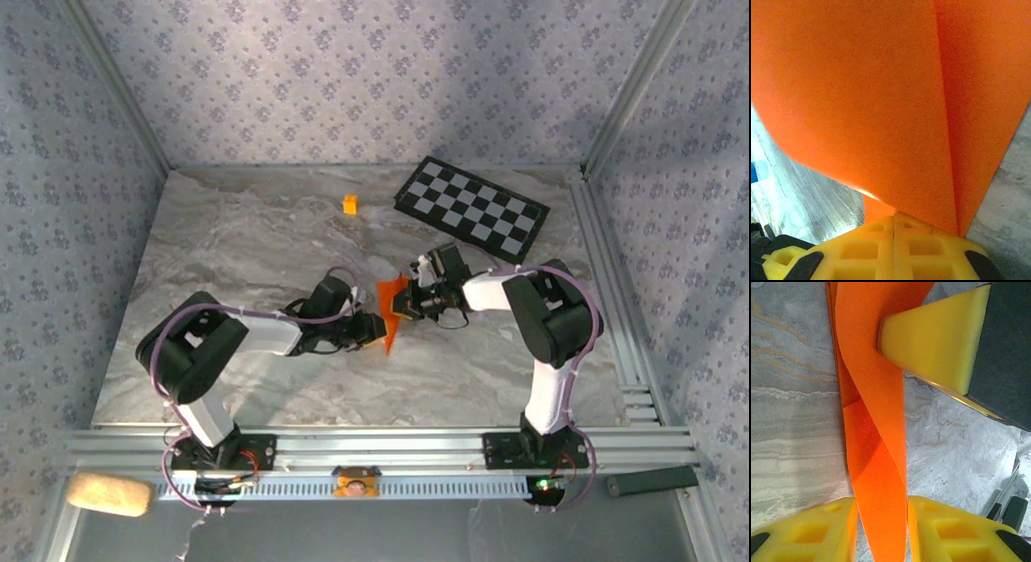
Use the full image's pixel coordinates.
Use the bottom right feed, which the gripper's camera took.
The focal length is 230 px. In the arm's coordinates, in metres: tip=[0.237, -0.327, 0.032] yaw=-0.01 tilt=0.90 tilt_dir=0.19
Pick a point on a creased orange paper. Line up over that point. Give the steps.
Creased orange paper: pixel (875, 399)
Going straight down, the gripper lands at: (857, 496)
Error right in the picture: about 0.012 m
Error up in the picture: about 0.042 m
Picture right, in the arm's axes = (cos(yaw), sin(yaw)) = (cos(-0.01), sin(-0.01)) = (1.000, -0.010)
Picture up, in the arm's axes = (-sin(yaw), cos(yaw)) = (0.010, 1.000)
Move = error right * picture right + error up * picture up = 0.012 * (1.000, -0.010) + 0.042 * (0.010, 1.000) = (0.012, 0.042) m
Goal = tip + move = (0.237, -0.327) + (0.012, 0.042) = (0.249, -0.285) m
Distance to move = sqrt(0.012^2 + 0.042^2) = 0.044 m
Lined up already (within 0.02 m)? 0.044 >= 0.02, so no
